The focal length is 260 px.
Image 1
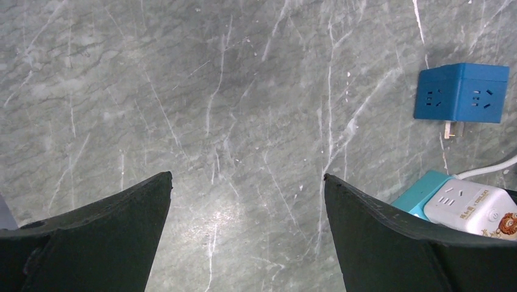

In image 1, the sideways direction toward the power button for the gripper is right.
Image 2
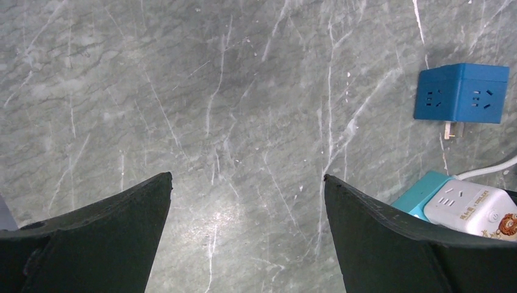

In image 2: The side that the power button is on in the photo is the right.
